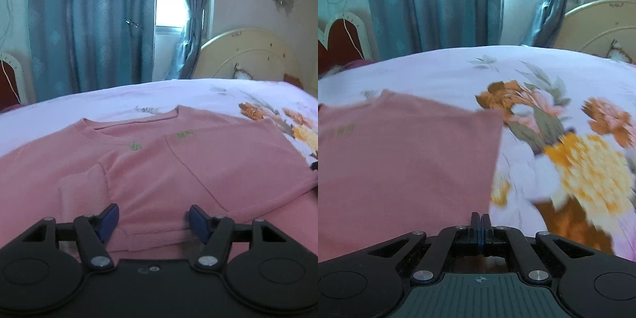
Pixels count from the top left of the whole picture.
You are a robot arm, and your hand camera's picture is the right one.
(1) Guess how far the bed sheet at (586, 161) is from the lens.
Options: 20.2 cm | 9.5 cm | 13.9 cm | 29.4 cm
Solution: 20.2 cm
(2) Give me the range from the camera to the spot at (389, 262).
Options: 5.8 cm | 3.1 cm
Solution: 5.8 cm
(3) am i right that the spot at (497, 262) is further from camera than the spot at (427, 12)
Options: No | Yes
Solution: No
(4) Which is further into the scene, the spot at (329, 123) or the spot at (487, 160)?
Options: the spot at (329, 123) | the spot at (487, 160)
Solution: the spot at (329, 123)
